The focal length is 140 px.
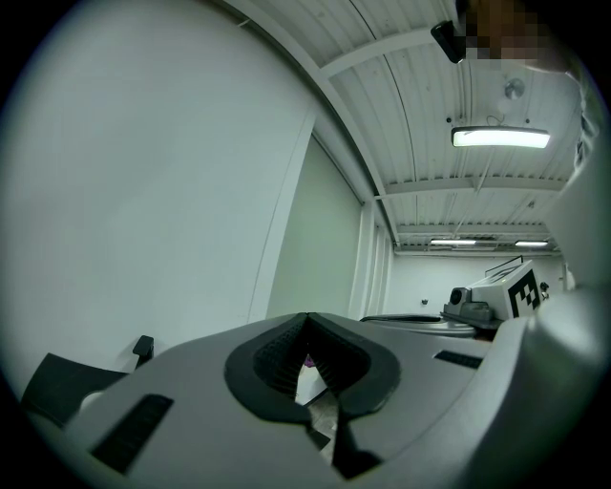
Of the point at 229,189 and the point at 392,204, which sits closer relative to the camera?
the point at 229,189

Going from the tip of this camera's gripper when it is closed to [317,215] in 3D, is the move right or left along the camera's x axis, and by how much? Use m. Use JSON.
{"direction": "right", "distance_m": 0.097}

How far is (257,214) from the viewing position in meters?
0.617

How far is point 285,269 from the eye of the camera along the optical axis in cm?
99.0

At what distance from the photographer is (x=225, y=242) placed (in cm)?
51.0

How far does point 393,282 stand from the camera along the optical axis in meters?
4.216

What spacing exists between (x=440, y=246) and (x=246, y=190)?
536.1 cm

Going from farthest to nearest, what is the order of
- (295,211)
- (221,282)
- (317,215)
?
(317,215), (295,211), (221,282)

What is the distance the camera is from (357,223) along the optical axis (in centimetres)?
216.4

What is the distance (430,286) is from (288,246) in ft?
16.734

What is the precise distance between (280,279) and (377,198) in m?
2.233

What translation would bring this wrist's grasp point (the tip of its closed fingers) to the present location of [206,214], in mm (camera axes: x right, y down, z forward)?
(-364, -161, 342)

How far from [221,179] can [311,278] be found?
0.998 metres

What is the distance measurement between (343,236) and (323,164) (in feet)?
2.817

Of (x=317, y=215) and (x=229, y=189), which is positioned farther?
(x=317, y=215)

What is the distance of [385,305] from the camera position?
345.1cm

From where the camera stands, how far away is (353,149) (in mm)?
1594

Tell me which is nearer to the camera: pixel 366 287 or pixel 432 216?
pixel 366 287

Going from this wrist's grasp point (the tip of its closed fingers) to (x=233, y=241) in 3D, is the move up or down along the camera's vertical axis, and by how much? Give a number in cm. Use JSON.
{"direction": "up", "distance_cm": 6.6}

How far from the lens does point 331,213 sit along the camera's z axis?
4.963ft

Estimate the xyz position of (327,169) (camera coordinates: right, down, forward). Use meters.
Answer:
(0.242, -0.828, 1.477)

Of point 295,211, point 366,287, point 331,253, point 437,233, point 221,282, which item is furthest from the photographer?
point 437,233

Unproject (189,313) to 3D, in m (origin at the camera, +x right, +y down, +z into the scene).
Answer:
(-0.408, 0.244, 0.395)

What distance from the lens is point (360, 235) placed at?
7.166 feet

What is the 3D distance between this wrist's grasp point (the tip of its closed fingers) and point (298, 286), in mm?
1021

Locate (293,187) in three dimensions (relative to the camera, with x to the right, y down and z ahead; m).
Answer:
(-0.071, -0.324, 0.787)

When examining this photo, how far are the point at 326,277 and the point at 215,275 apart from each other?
1.116 meters
